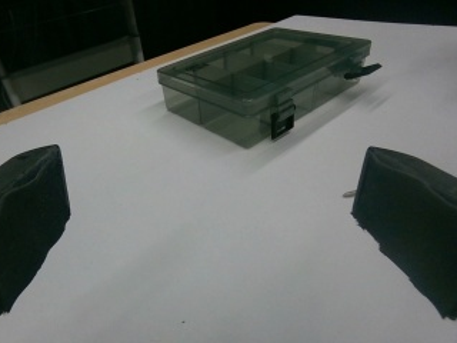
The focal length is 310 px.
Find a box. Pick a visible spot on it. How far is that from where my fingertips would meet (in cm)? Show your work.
Where the fingertips would meet: pixel (203, 158), depth: about 10.8 cm
Box: pixel (226, 97), depth: about 25.4 cm
Forward = object depth - fingertip depth = 25.4 - 10.8 = 14.6 cm
Right of the fingertips: about 2.5 cm
Down from the fingertips: about -5.6 cm
Distance = sqrt(forward^2 + right^2 + down^2) = sqrt(14.6^2 + 2.5^2 + (-5.6)^2) = 15.8 cm
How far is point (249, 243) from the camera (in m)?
0.187
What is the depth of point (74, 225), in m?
0.217
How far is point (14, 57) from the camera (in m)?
1.555
